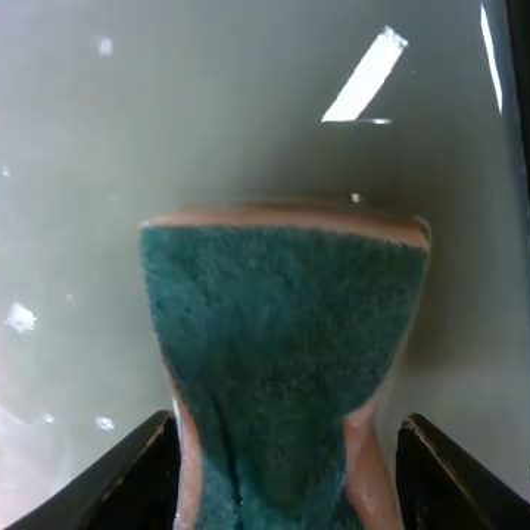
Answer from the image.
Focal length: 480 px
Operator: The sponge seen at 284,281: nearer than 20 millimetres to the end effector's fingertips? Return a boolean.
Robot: false
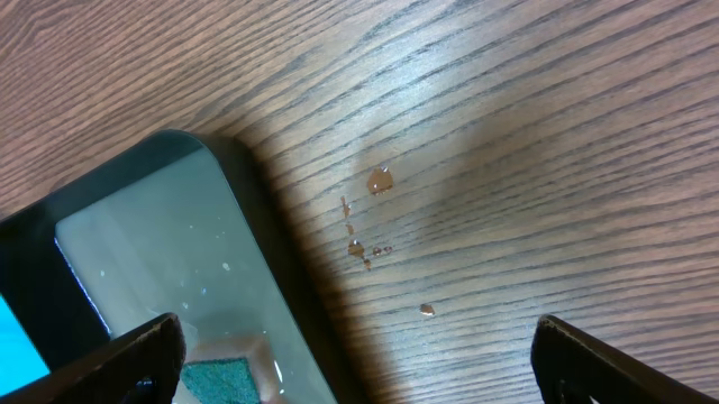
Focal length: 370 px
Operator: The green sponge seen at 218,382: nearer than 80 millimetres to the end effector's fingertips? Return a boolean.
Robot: false
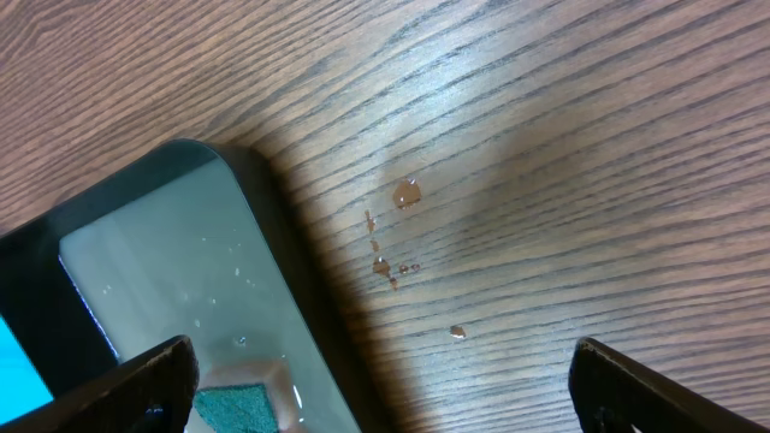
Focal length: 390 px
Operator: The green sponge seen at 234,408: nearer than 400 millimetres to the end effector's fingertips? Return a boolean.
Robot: true
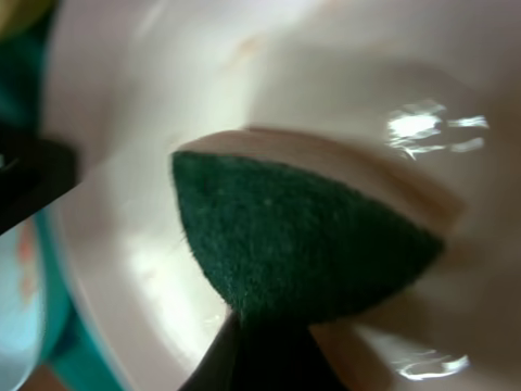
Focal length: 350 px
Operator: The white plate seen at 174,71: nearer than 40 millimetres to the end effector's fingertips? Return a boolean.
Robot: false
